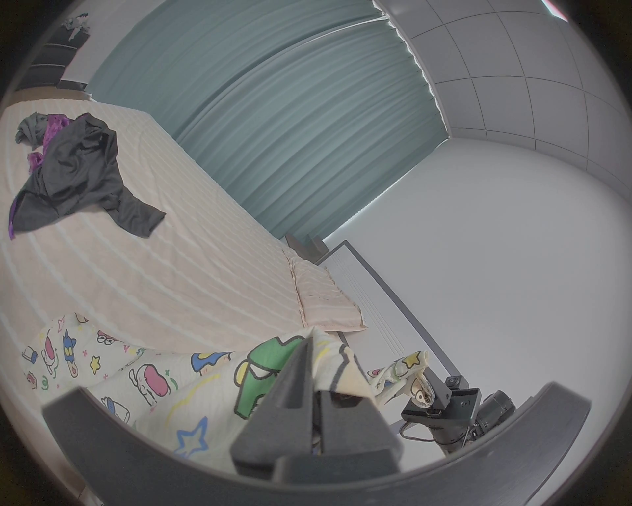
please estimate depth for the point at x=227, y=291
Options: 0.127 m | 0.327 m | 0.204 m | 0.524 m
0.524 m
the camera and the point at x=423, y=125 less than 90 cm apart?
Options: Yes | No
No
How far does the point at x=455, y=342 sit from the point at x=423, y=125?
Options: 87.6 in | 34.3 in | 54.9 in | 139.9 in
87.6 in
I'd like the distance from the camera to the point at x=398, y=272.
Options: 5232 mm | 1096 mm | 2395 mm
1096 mm
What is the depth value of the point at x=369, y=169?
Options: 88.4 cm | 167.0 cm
167.0 cm
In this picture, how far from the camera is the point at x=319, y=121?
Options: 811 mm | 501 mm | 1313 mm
1313 mm
